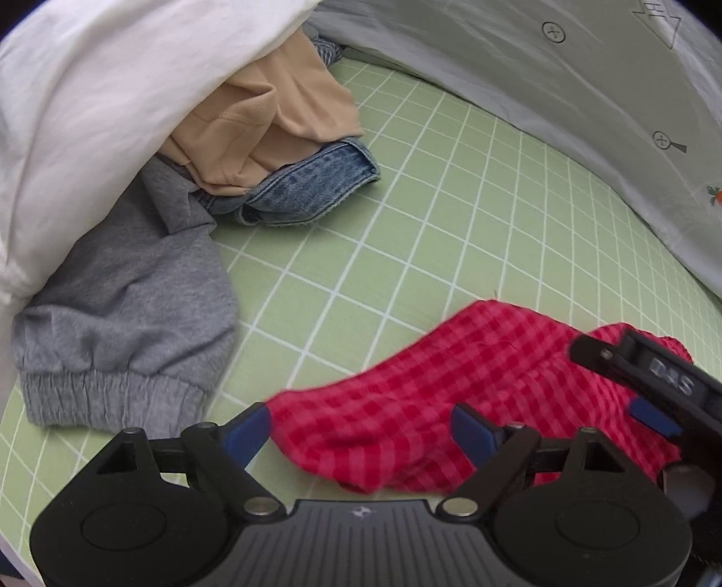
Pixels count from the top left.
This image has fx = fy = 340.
### Which object lies further away from the lens, the tan garment located at 262,118 or the green grid sheet located at 406,235? Reply in plain English.
The green grid sheet is further.

### Which object lies further away from the lens, pixel 81,240 or pixel 497,476? Reply in plain English.
Pixel 81,240 is further.

### Which object lies further away from the lens, pixel 503,462 or pixel 281,106? Reply in plain English.
Pixel 281,106 is further.

### Which object lies further away from the lens, pixel 339,237 or pixel 285,463? Reply in plain English.
Pixel 339,237 is further.

### Range to pixel 576,235? Reply in plain English.
Somewhere near 12.0 inches.

### In the actual world, pixel 281,106 is how far from the green grid sheet located at 406,235? Reply in plain English.
Straight line: 5.5 inches.

